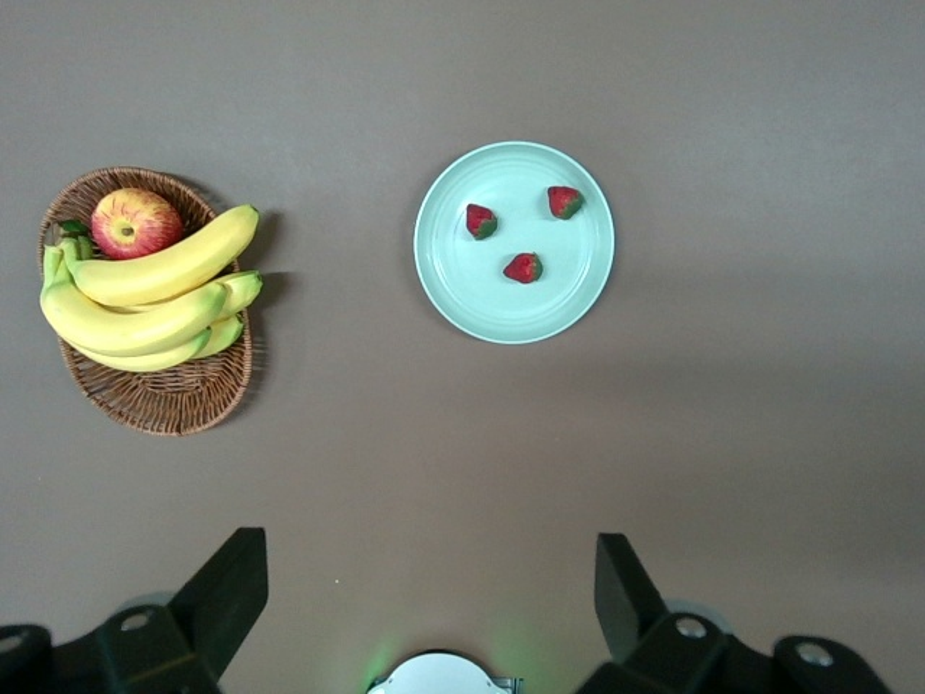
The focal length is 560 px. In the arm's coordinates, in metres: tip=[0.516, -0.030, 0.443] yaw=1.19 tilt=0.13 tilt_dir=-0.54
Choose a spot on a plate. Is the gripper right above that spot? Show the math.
Plate: at (461, 289)
Going straight down, the gripper lands at: (465, 326)
Gap right in the image ≈ -0.003 m
Gap up in the image ≈ 0.035 m
Image right, in the arm's axes = (cos(yaw), sin(yaw)) = (cos(1.19), sin(1.19)) = (0.372, 0.928)
Image up, in the arm's axes = (-sin(yaw), cos(yaw)) = (-0.928, 0.372)
Move = gap right × image right + gap up × image up = -0.003 × (0.372, 0.928) + 0.035 × (-0.928, 0.372) = (-0.034, 0.010) m
New position = tip + move = (0.516, -0.030) + (-0.034, 0.010) = (0.482, -0.020) m
Distance to move = √((-0.034)² + 0.010²) = 0.035 m
Lined up (within 0.02 m)? 0.035 ≥ 0.02, so no
